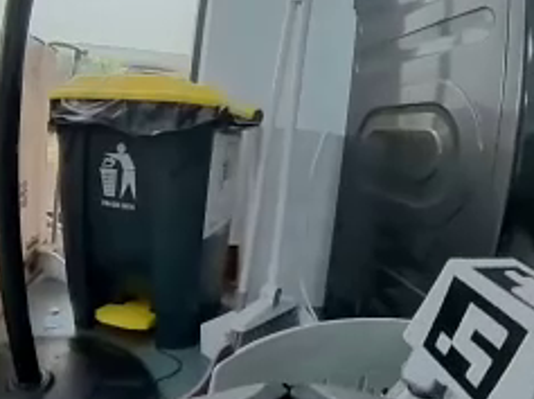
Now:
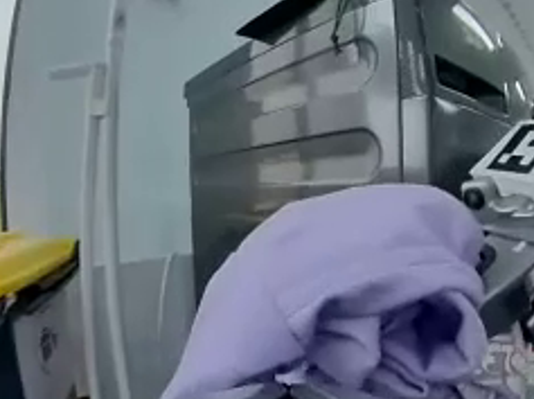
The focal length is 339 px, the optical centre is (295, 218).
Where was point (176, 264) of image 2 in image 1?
[329, 141]
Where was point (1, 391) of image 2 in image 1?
[196, 179]
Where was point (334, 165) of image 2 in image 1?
[463, 37]
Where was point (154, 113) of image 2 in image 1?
[323, 30]
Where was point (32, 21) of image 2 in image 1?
out of view
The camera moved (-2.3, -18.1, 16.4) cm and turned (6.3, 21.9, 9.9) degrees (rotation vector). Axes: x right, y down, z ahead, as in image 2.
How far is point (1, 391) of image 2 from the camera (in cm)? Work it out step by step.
In image 1: (196, 179)
Lens distortion: too large to triangulate
Estimated depth ≈ 33.5 cm
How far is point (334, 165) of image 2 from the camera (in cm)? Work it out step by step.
In image 1: (463, 37)
Lens distortion: too large to triangulate
Estimated depth ≈ 35.1 cm
